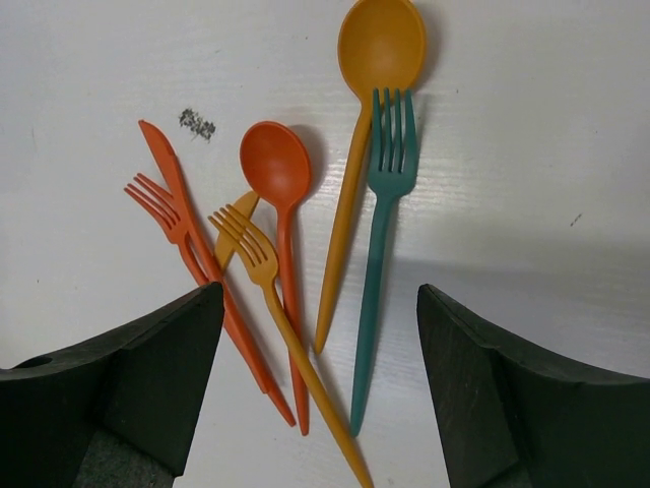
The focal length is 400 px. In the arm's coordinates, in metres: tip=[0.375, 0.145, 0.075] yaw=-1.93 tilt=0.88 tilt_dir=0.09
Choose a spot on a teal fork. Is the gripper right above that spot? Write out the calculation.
Teal fork: at (375, 273)
Going straight down, the gripper lands at: (371, 270)
Gap right in the image ≈ 0.003 m
Gap up in the image ≈ -0.001 m
Image right, in the arm's axes = (cos(yaw), sin(yaw)) = (cos(-1.93), sin(-1.93)) = (-0.352, -0.936)
Image up, in the arm's axes = (-sin(yaw), cos(yaw)) = (0.936, -0.352)
Move = gap right · image right + gap up · image up = 0.003 · (-0.352, -0.936) + (-0.001) · (0.936, -0.352) = (-0.002, -0.002) m
Target = tip + move = (0.375, 0.145) + (-0.002, -0.002) = (0.373, 0.143) m
Distance to move = √((-0.002)² + (-0.002)²) = 0.003 m
Lined up (within 0.02 m)? 0.003 < 0.02, so yes
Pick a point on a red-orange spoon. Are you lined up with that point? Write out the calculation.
Red-orange spoon: at (274, 164)
Going straight down, the gripper lands at: (371, 270)
Gap right in the image ≈ -0.051 m
Gap up in the image ≈ 0.053 m
Image right, in the arm's axes = (cos(yaw), sin(yaw)) = (cos(-1.93), sin(-1.93)) = (-0.352, -0.936)
Image up, in the arm's axes = (-sin(yaw), cos(yaw)) = (0.936, -0.352)
Move = gap right · image right + gap up · image up = -0.051 · (-0.352, -0.936) + 0.053 · (0.936, -0.352) = (0.068, 0.029) m
Target = tip + move = (0.375, 0.145) + (0.068, 0.029) = (0.443, 0.174) m
Distance to move = √(0.068² + 0.029²) = 0.074 m
Lined up (within 0.02 m)? 0.074 ≥ 0.02, so no
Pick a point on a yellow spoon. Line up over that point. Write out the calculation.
Yellow spoon: at (381, 46)
Going straight down, the gripper lands at: (371, 270)
Gap right in the image ≈ 0.008 m
Gap up in the image ≈ 0.101 m
Image right, in the arm's axes = (cos(yaw), sin(yaw)) = (cos(-1.93), sin(-1.93)) = (-0.352, -0.936)
Image up, in the arm's axes = (-sin(yaw), cos(yaw)) = (0.936, -0.352)
Move = gap right · image right + gap up · image up = 0.008 · (-0.352, -0.936) + 0.101 · (0.936, -0.352) = (0.092, -0.043) m
Target = tip + move = (0.375, 0.145) + (0.092, -0.043) = (0.467, 0.102) m
Distance to move = √(0.092² + (-0.043)²) = 0.102 m
Already lined up (within 0.02 m)? 0.102 ≥ 0.02, so no
